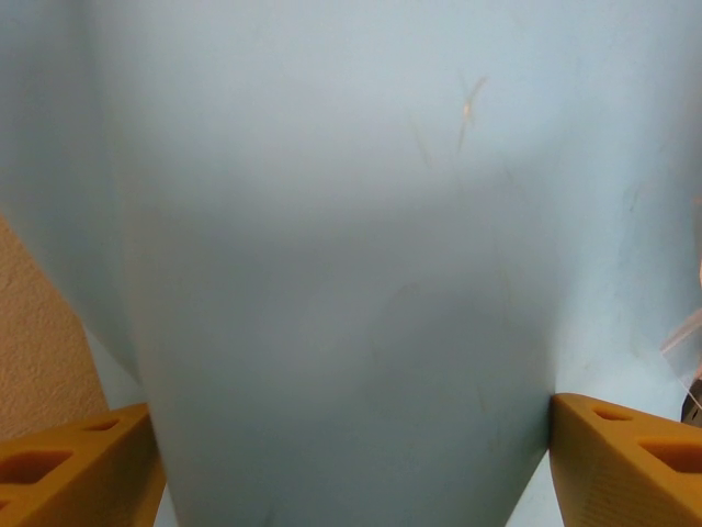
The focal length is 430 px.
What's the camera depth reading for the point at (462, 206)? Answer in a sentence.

Along the camera's viewing axis, the point at (462, 206) is 0.080 m out.

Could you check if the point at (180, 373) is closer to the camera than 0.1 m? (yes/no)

yes

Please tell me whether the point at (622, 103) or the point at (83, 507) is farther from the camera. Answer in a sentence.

Between the point at (622, 103) and the point at (83, 507), the more distant from the lens is the point at (622, 103).

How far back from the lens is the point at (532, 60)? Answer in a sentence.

The photo places the point at (532, 60) at a depth of 0.081 m.

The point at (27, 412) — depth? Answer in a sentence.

Seen from the camera, the point at (27, 412) lies at a depth of 0.085 m.

